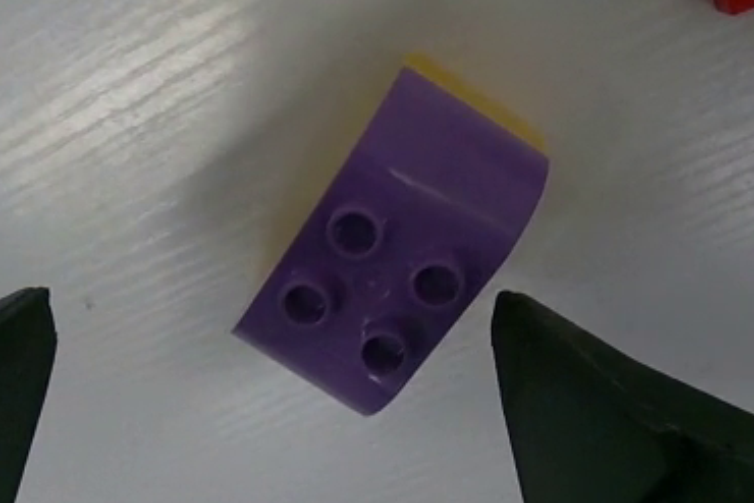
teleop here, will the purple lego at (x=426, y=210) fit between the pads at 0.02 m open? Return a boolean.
False
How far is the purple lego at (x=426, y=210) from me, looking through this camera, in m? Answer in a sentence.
From the lens, the purple lego at (x=426, y=210) is about 0.131 m away.
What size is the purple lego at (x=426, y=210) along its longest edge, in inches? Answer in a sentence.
Lengthwise, the purple lego at (x=426, y=210) comes in at around 2.2 in.
